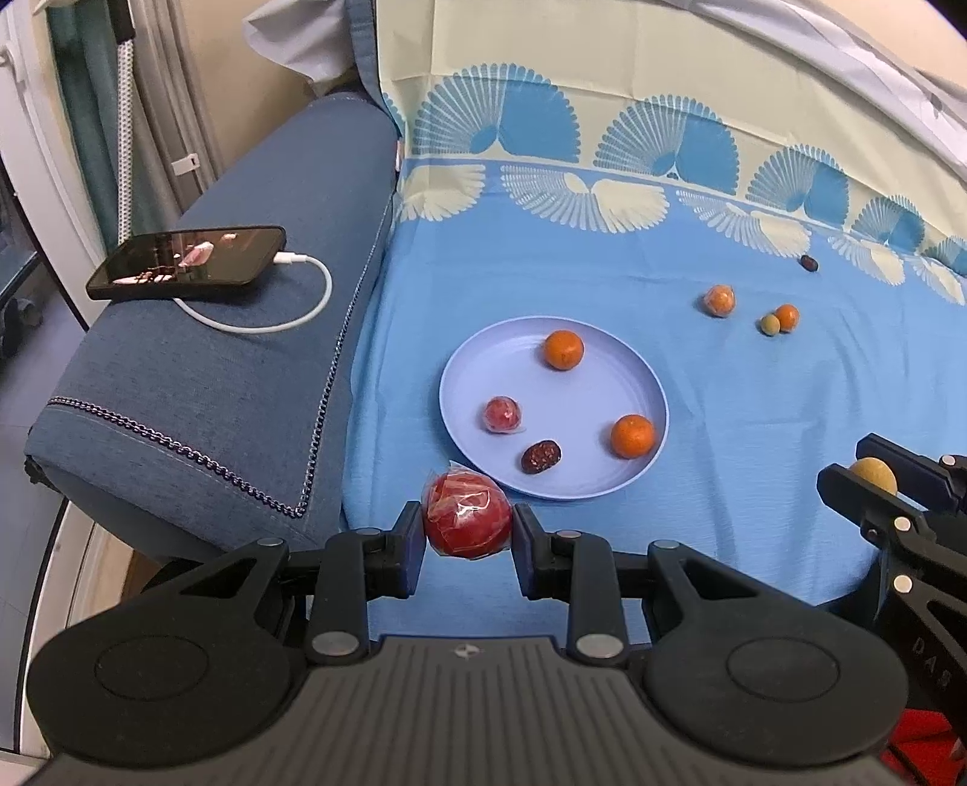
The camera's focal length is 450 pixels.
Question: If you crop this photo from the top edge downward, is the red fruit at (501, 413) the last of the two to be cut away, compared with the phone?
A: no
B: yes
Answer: B

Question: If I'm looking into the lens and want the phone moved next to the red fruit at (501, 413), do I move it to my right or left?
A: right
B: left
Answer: B

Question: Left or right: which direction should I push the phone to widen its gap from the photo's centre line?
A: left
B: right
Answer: A

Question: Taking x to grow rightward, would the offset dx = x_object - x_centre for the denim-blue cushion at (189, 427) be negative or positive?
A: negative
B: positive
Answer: A

